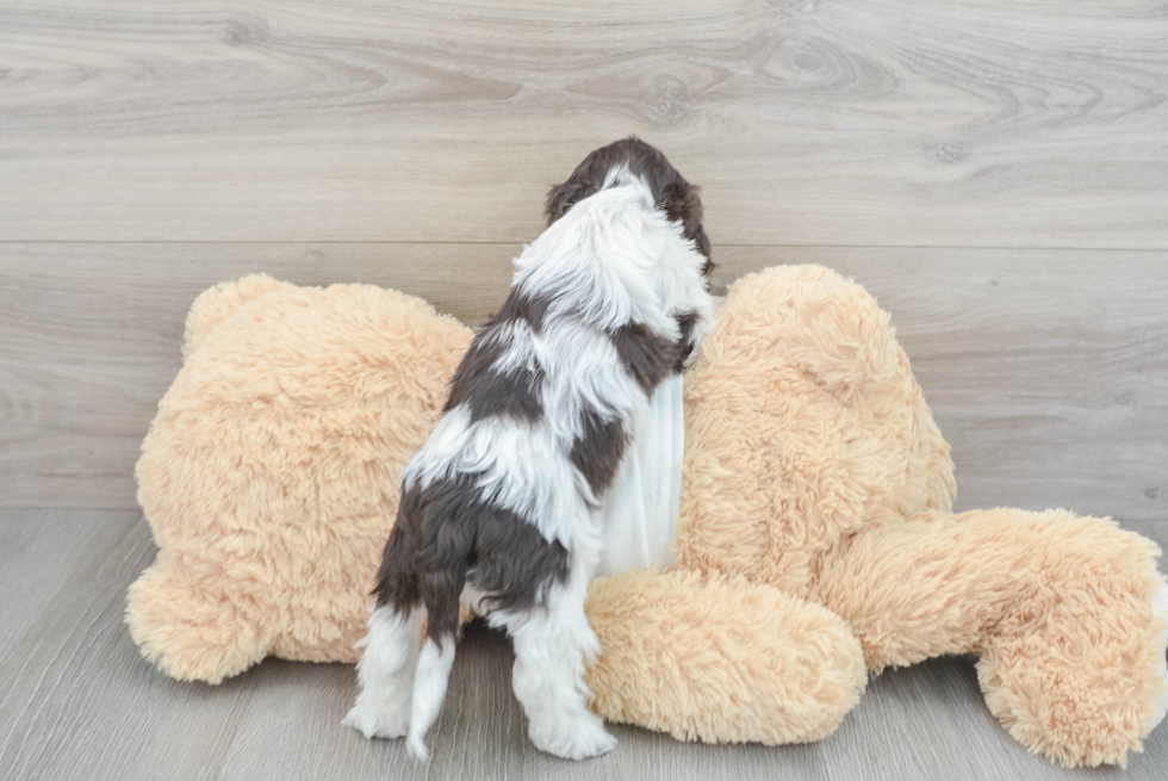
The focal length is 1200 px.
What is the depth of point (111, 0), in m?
0.93
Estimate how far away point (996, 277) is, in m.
0.98
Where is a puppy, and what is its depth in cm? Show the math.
Location: (540, 453)
Opposite edges: (421, 758), (654, 153)
Apparent span = √((654 - 421)² + (758 - 153)²) = 648 px
Actual span ≈ 40.0 cm
Depth = focal length × actual span / apparent span = 1200 × 40.0 / 648 = 74.1 cm
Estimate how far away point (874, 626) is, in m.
0.80
